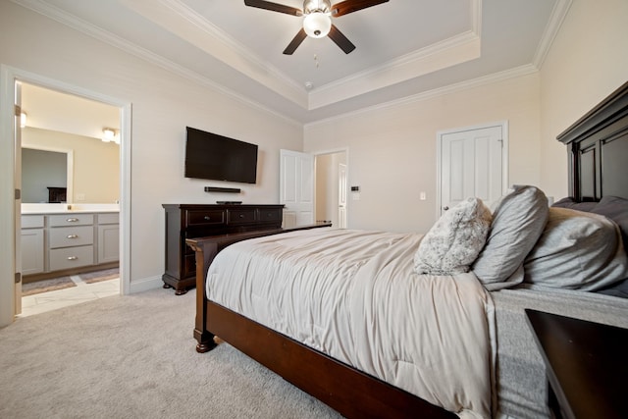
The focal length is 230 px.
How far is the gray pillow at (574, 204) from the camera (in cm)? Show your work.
Endpoints: (555, 201), (594, 207)
True span ≈ 24.9 cm
Apparent span = √((594 − 555)² + (207 − 201)²) = 39 px
Distance = focal length × true span / apparent span = 230 × 24.9 / 39 = 146.8 cm
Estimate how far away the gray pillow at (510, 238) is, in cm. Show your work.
Endpoints: (533, 186), (489, 290)
True span ≈ 43.1 cm
Apparent span = √((533 − 489)² + (290 − 186)²) = 113 px
Distance = focal length × true span / apparent span = 230 × 43.1 / 113 = 87.7 cm
